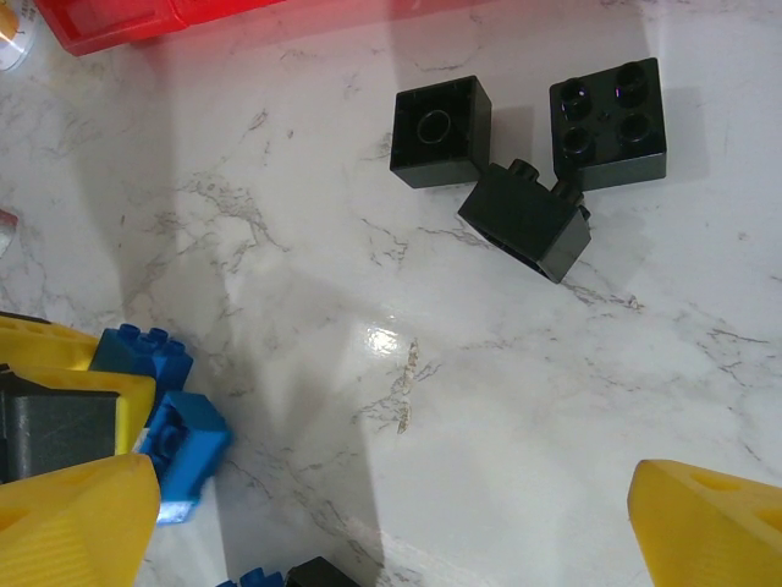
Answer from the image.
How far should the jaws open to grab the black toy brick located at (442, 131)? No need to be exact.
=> 35 mm
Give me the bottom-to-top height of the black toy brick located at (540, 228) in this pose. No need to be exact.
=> 32 mm
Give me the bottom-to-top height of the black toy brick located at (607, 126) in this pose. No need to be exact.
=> 24 mm
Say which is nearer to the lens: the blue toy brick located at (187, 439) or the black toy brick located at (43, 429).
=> the black toy brick
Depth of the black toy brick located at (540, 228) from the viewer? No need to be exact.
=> 138 mm
